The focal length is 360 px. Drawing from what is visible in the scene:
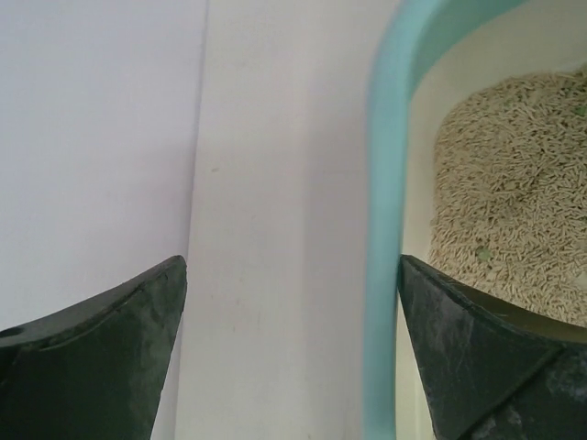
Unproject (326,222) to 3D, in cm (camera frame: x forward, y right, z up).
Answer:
(33.9, 2.8, -0.2)

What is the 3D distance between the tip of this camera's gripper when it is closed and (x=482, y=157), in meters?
0.184

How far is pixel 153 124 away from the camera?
1.393 ft

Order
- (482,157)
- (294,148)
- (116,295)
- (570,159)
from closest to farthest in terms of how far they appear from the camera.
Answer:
(116,295) < (570,159) < (482,157) < (294,148)

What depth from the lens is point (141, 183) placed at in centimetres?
41.9

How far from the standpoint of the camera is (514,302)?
0.241 metres

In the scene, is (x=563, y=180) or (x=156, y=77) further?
(x=156, y=77)

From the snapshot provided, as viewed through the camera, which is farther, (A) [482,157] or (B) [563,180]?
(A) [482,157]

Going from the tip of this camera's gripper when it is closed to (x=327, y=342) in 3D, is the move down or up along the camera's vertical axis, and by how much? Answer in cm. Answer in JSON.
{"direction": "down", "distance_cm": 9.5}

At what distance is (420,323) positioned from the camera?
12.3cm

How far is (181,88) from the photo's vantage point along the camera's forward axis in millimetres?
451

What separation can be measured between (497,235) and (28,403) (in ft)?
0.874

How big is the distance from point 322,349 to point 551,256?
7.96 inches

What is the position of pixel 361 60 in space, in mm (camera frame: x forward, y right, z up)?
(323, 60, 146)

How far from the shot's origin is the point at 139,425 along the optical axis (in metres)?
0.105

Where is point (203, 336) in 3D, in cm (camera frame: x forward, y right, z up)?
(43.6, -11.4, -14.3)

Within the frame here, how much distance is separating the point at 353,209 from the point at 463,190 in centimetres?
9.4

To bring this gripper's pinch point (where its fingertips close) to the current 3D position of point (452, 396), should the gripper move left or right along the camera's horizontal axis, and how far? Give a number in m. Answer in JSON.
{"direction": "right", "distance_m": 0.046}

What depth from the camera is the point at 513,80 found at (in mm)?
241

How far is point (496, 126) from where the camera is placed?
24.9cm

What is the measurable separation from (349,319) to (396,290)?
179mm

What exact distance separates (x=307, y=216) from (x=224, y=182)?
12.8 centimetres

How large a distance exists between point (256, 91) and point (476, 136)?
24.2 centimetres

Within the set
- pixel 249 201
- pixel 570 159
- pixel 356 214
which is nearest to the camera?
pixel 570 159

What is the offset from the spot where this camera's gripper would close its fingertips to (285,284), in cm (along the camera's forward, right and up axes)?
(21.5, -0.8, -4.7)

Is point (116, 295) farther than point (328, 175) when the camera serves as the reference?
No

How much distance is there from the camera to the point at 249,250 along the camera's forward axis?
1.301 ft
